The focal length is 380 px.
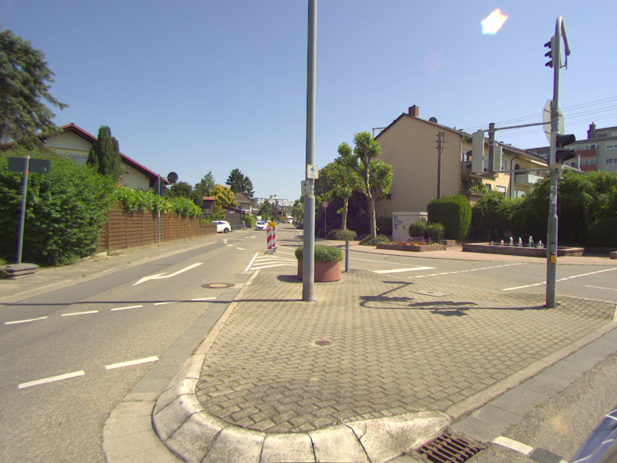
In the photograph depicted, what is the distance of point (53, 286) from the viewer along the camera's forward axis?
8.85 metres

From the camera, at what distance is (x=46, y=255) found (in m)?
11.8

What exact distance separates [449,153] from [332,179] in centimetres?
1086

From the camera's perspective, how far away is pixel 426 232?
30454mm

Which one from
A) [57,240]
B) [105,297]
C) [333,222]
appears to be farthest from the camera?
[333,222]

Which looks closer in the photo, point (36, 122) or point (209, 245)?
point (36, 122)

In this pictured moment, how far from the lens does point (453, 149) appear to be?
116ft

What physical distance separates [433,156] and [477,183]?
4916 millimetres

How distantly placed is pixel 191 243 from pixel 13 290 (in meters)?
17.0

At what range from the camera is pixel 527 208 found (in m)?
27.9

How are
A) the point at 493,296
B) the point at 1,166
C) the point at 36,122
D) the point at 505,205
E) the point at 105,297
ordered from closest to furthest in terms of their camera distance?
1. the point at 105,297
2. the point at 493,296
3. the point at 1,166
4. the point at 36,122
5. the point at 505,205

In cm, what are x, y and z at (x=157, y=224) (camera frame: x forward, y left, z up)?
(2085, 818, 35)

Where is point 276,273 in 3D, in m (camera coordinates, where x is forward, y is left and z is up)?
(10.77, 0.88, -1.14)

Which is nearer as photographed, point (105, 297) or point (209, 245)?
point (105, 297)

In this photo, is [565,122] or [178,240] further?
[178,240]

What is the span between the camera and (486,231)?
3125 cm

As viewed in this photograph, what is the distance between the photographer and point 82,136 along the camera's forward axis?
26.2 meters

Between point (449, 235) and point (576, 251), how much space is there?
9.70 m

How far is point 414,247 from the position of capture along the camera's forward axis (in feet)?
72.2

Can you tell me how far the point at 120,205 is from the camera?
1634 cm

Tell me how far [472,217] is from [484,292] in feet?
85.7

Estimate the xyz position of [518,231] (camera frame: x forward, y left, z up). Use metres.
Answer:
(28.65, -15.77, 0.01)

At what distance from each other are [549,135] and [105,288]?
9869 mm
